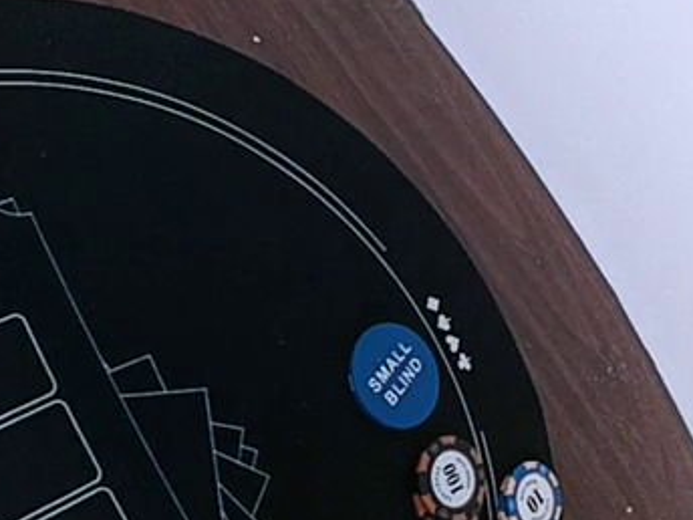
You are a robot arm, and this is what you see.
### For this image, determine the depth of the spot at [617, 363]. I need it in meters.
0.409 meters

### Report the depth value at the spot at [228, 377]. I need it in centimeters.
26.4 centimeters

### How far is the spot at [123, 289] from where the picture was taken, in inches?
10.0 inches

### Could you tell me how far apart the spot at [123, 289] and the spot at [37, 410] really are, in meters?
0.059 meters

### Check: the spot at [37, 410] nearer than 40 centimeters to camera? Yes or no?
yes

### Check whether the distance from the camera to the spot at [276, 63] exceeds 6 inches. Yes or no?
yes

